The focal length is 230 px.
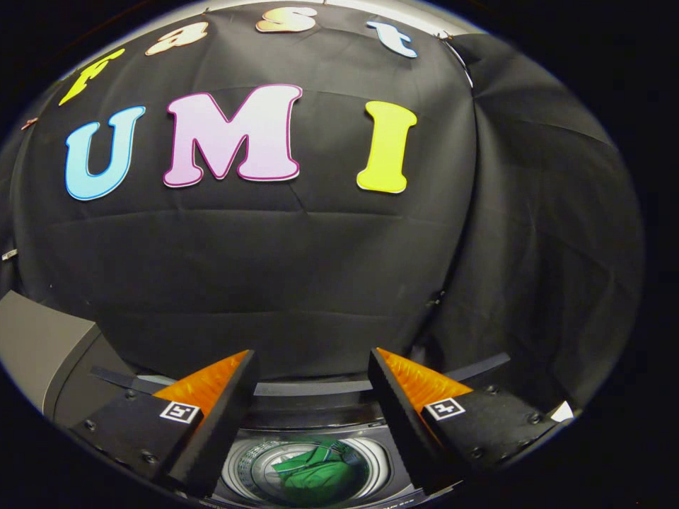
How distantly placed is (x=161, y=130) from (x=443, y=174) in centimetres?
86.4

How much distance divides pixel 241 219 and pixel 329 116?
0.40 metres

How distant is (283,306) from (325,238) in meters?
0.28

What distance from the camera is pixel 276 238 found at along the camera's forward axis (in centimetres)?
59.7

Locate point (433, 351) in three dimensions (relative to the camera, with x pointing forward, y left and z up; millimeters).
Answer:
(800, -401, -451)

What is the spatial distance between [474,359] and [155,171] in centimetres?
121.9

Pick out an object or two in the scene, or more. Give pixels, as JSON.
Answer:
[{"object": "grey lid", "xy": [35, 346]}, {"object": "green garment", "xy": [315, 470]}, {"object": "small white tag", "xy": [562, 411]}]

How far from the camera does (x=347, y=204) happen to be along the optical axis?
1.992ft

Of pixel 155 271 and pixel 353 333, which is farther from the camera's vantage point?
pixel 353 333

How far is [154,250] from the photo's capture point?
51.2 cm

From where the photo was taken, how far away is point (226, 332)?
670 millimetres

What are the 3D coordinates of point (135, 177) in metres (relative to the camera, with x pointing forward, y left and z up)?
(0.411, 0.573, 0.266)

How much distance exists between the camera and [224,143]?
0.46 meters

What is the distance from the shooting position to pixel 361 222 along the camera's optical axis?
2.082 feet

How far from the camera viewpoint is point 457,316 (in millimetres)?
720

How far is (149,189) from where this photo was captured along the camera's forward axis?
0.44 meters

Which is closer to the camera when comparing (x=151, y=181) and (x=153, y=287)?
(x=151, y=181)

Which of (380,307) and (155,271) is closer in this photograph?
(155,271)
